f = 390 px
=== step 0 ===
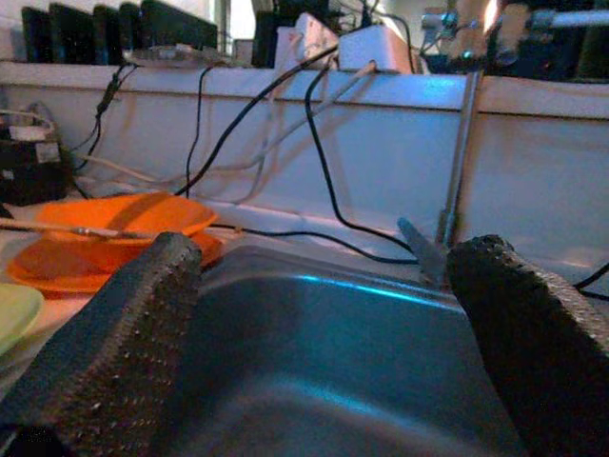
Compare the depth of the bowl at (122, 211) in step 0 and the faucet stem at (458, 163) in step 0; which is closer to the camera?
The faucet stem.

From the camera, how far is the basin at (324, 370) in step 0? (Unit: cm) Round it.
Approx. 44 centimeters.

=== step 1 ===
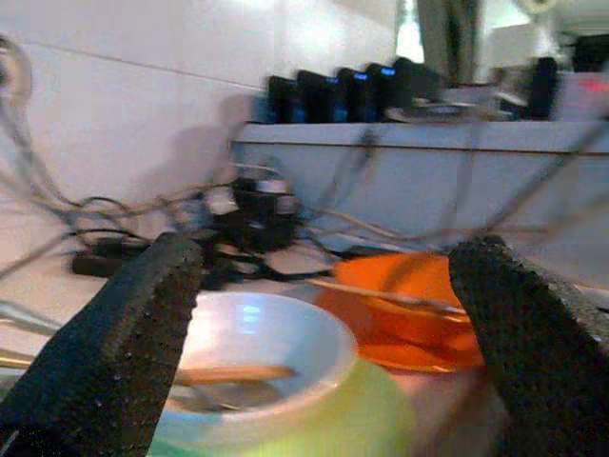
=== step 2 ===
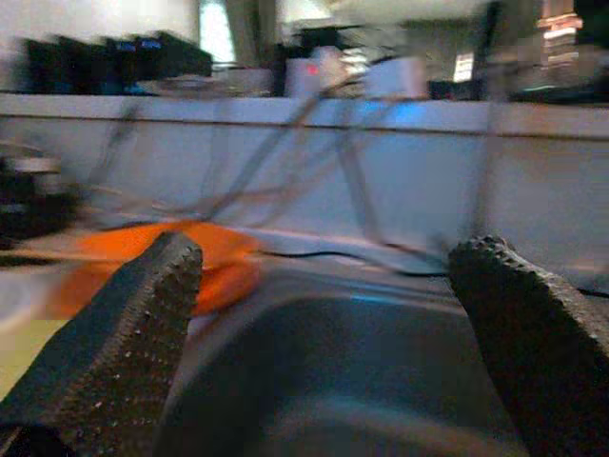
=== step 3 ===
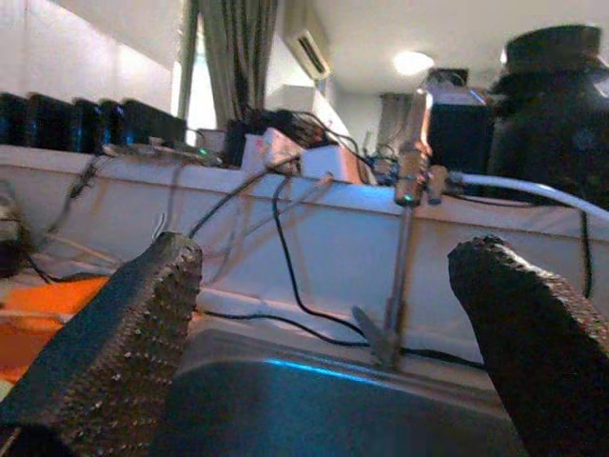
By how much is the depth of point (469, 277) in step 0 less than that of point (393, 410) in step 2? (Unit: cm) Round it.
35 centimeters.

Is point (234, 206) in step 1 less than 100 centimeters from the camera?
Yes.

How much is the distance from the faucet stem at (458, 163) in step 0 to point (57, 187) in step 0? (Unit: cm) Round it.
Approx. 63 centimeters.

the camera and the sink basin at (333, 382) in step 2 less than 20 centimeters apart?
No.

